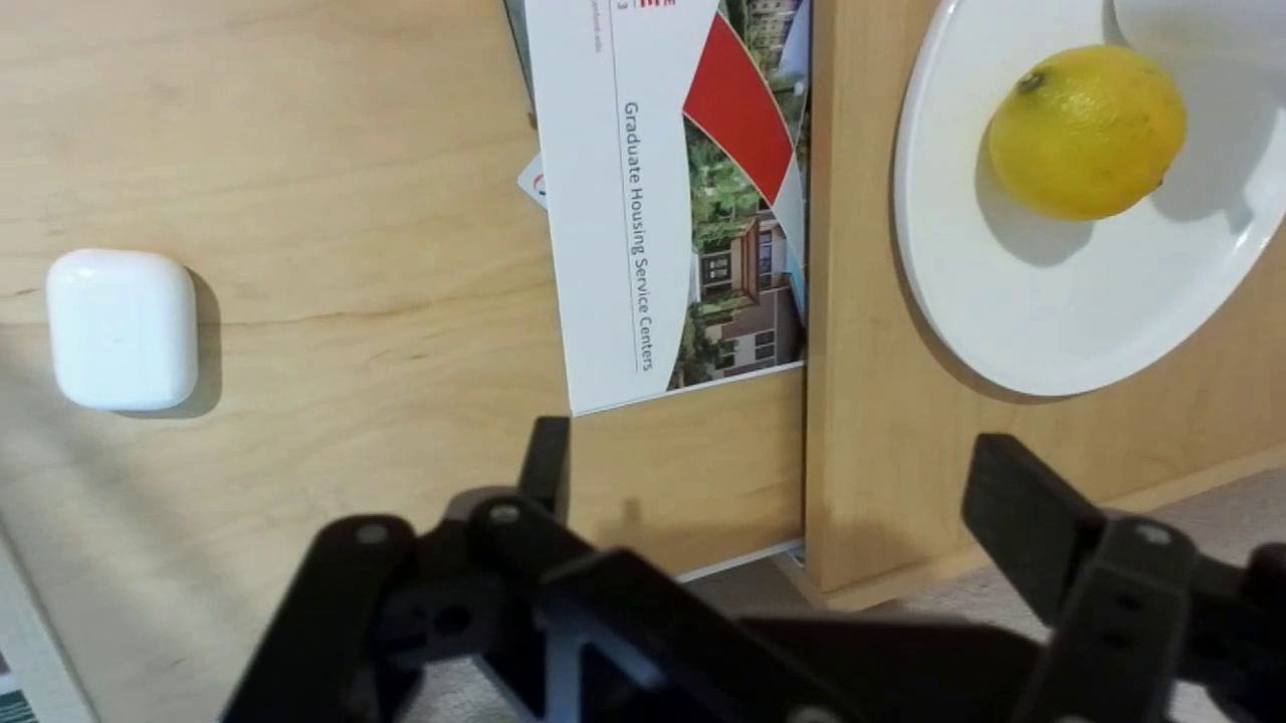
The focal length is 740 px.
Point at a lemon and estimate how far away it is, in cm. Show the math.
Pixel: (1087, 132)
Edges: (1014, 88), (1162, 176)
Apparent size = √((1162 - 1014)² + (176 - 88)²) = 172 px
Physical size ≈ 7.0 cm
Distance from the camera = focal length · physical size / apparent size = 740 · 7.0 / 172 = 30.1 cm
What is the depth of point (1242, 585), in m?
0.112
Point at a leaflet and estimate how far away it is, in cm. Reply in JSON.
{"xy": [612, 222], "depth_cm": 33.1}
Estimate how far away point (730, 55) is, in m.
0.321
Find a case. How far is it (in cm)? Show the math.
Pixel: (122, 330)
Edges: (122, 250), (122, 410)
Apparent size = 410 - 250 = 160 px
Physical size ≈ 5.9 cm
Distance from the camera = focal length · physical size / apparent size = 740 · 5.9 / 160 = 27.3 cm
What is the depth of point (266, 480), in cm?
31.8
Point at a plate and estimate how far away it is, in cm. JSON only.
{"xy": [1045, 321], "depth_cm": 38.6}
